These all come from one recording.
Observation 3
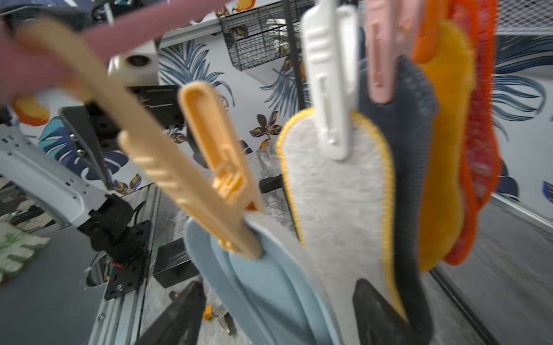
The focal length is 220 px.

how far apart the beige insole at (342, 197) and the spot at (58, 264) Approximately 30.9 inches
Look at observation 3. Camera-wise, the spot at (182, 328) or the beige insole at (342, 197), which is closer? The spot at (182, 328)
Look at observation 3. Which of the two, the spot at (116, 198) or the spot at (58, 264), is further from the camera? The spot at (58, 264)
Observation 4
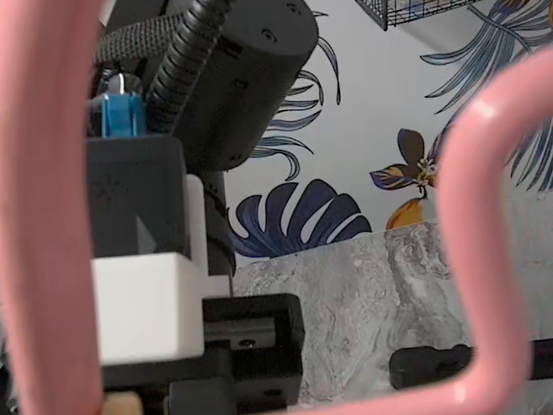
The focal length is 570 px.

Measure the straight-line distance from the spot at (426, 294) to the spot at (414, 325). Approximately 1.9 inches
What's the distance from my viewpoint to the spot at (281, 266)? Approximately 28.7 inches
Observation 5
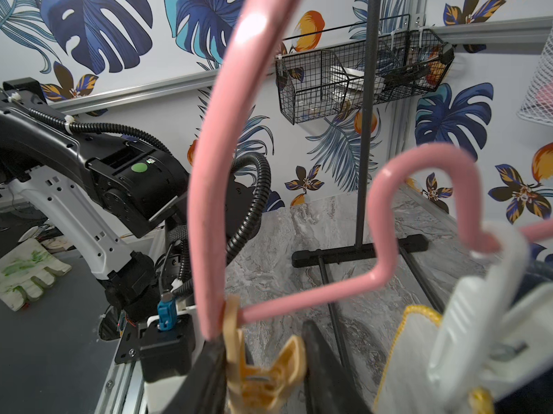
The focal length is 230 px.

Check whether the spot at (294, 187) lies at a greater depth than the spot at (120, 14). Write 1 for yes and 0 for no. 1
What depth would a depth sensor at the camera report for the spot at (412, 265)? Approximately 20.7 inches
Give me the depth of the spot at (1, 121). Approximately 9.6 inches
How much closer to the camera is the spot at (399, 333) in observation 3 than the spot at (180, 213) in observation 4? 2.5 inches
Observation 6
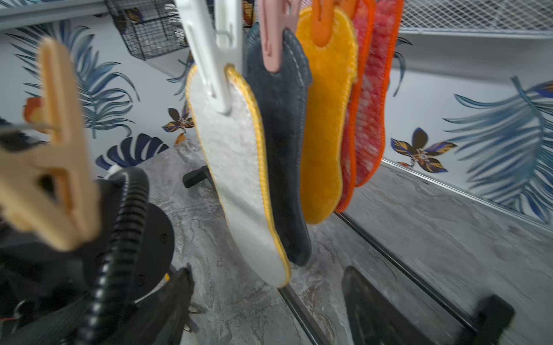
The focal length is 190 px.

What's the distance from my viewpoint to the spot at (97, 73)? Approximately 20.9 inches
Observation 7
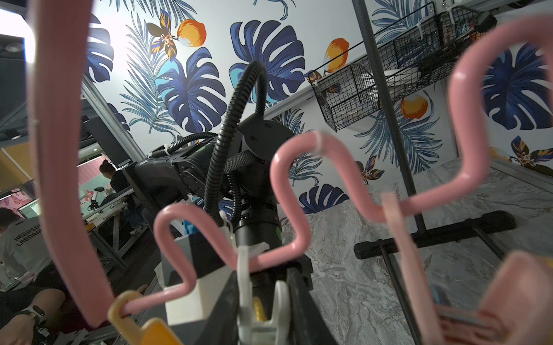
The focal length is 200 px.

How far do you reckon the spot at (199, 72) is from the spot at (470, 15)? Approximately 27.1 inches
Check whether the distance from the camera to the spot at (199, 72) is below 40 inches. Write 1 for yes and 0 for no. 1
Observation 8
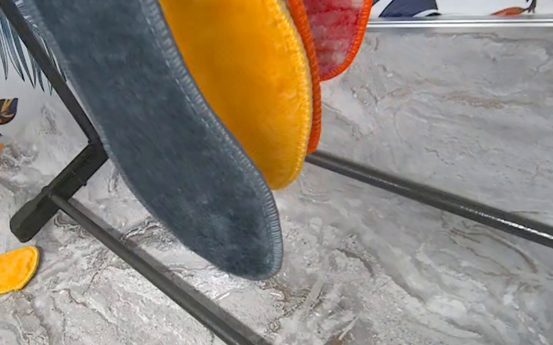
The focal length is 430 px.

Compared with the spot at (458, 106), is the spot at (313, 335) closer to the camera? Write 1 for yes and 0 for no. 1
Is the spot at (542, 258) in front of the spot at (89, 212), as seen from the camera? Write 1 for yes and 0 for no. 1
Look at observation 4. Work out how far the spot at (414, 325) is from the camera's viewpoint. Approximately 23.6 inches
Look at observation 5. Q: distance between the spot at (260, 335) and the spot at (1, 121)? Approximately 18.4 inches
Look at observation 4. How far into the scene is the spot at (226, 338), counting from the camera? Approximately 7.6 inches
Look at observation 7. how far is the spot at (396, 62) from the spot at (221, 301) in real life Approximately 27.3 inches
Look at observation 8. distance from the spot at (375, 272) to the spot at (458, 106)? Approximately 7.4 inches
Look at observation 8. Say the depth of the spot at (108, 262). Approximately 17.5 inches
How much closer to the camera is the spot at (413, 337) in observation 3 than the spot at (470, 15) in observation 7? 15.4 inches
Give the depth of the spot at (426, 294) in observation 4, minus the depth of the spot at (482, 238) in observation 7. 8.1 inches
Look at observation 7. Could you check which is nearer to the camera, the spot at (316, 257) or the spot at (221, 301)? The spot at (221, 301)
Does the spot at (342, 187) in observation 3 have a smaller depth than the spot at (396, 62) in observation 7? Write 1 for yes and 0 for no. 1
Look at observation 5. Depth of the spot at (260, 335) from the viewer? Approximately 17.6 inches
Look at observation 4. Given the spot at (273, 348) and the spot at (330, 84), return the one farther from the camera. The spot at (330, 84)
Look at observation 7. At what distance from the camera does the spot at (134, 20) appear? Approximately 21.6 inches
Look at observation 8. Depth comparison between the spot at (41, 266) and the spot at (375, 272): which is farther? The spot at (41, 266)
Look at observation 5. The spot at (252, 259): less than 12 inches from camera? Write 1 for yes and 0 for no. 0
